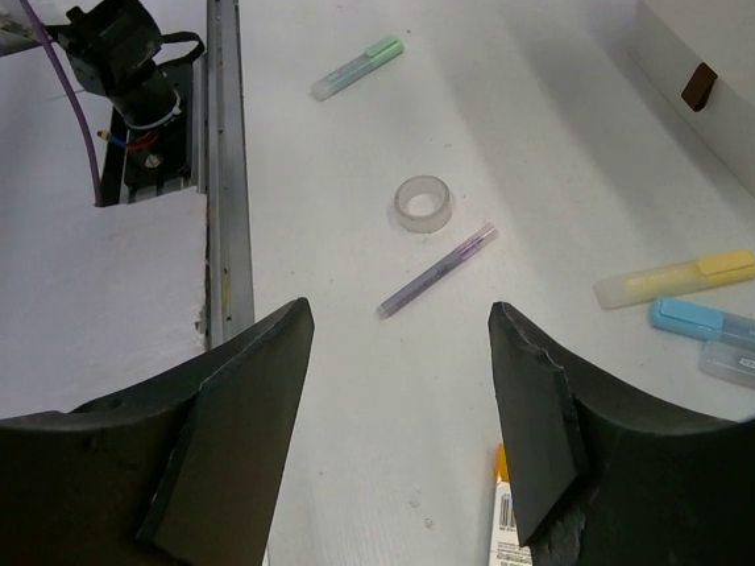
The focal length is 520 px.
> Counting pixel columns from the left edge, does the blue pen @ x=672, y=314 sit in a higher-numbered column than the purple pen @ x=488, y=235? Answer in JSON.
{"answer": "yes"}
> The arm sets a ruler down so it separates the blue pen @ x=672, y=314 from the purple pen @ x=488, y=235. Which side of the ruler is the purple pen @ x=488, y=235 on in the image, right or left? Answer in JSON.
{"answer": "left"}
